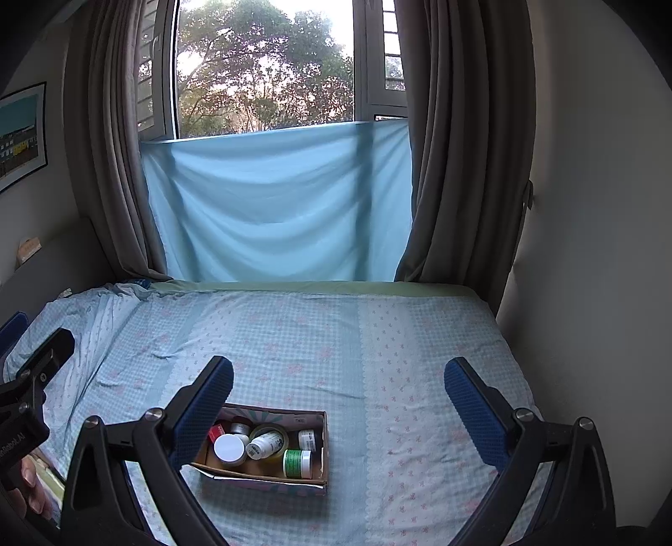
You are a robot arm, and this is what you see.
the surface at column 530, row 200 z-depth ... 69.6 cm.
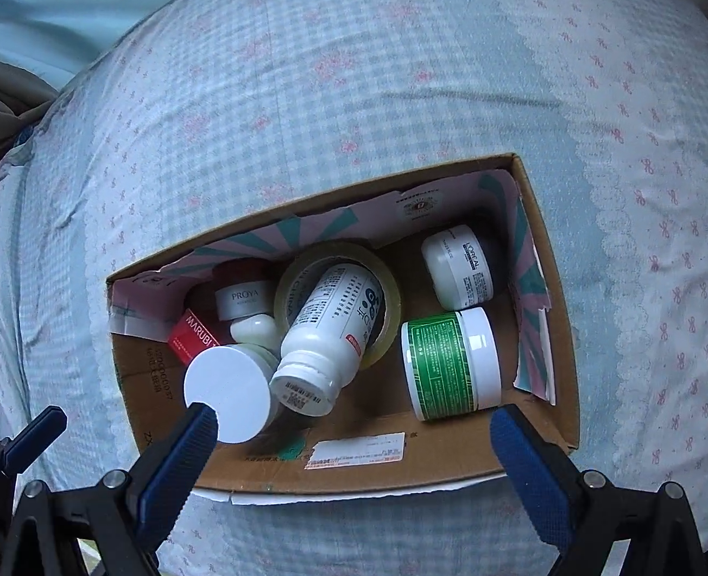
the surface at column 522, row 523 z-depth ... 21.1 cm.
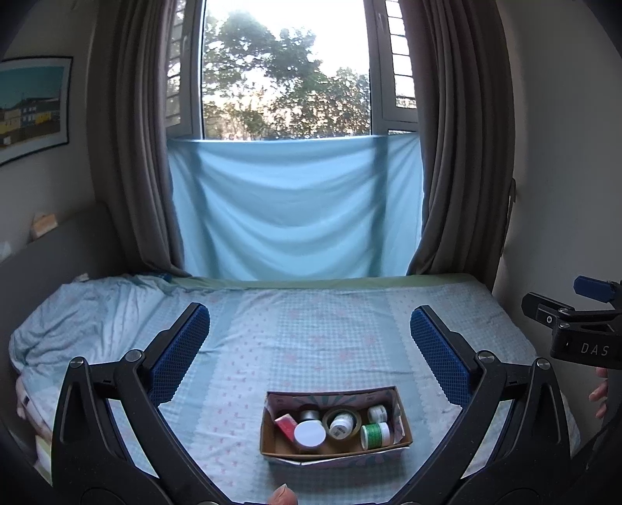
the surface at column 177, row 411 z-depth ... 45.2 cm.
